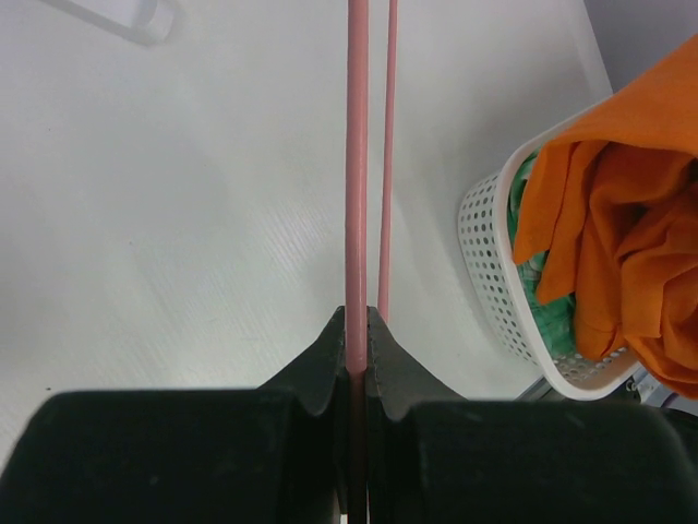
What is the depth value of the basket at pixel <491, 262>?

36.6 cm.

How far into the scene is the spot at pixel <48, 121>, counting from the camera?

28.2 cm.

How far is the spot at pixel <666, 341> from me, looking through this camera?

33.0 cm.

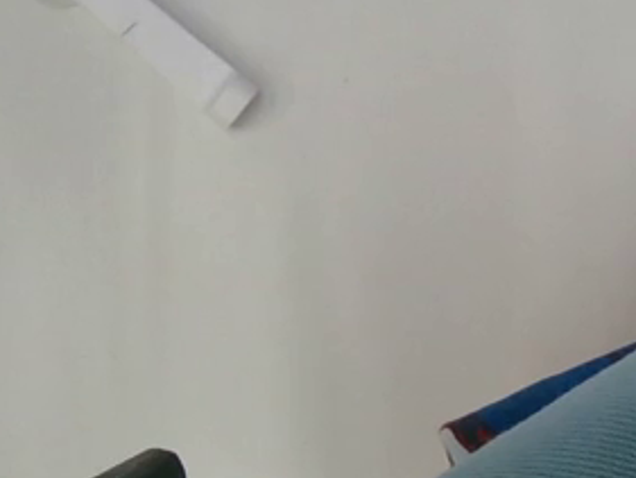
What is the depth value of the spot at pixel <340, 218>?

49.0 cm.

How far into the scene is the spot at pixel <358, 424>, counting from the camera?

45.3 cm.

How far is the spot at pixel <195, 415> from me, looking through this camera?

49.2 cm.

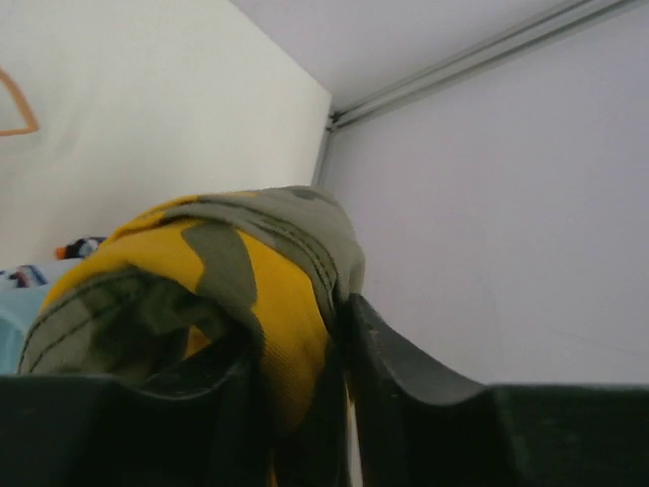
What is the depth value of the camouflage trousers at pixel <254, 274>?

11.3 cm.

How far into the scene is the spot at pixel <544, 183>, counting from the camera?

46.5 cm.

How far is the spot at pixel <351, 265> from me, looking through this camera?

14.8 cm.

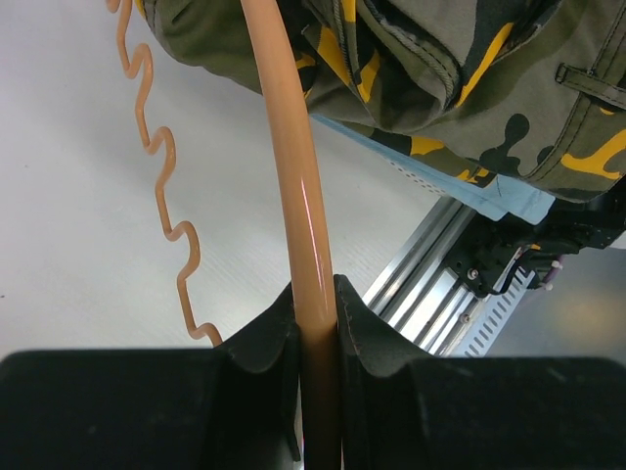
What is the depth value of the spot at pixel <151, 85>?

35.1 cm.

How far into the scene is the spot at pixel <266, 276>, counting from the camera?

37.9 cm.

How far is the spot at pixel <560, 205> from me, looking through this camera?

34.8 cm.

